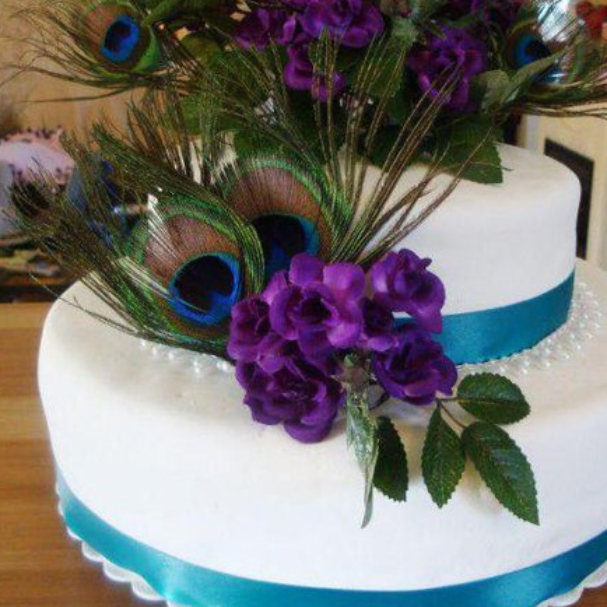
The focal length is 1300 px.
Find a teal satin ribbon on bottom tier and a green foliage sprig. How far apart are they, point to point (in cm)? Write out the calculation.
Teal satin ribbon on bottom tier: at (351, 604), depth ≈ 64.2 cm
Green foliage sprig: at (452, 448), depth ≈ 62.3 cm
Gap in the image plane ≈ 9.3 cm
Depth gap = 64.2 − 62.3 = 1.9 cm
Total distance = √(gap in the image plane² + depth gap²) = √(9.3² + 1.9²) = 9.5 cm
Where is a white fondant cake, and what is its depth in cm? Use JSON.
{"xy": [313, 497], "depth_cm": 62.9}
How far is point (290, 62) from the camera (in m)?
0.649
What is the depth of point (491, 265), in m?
0.665
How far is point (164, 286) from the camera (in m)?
0.632
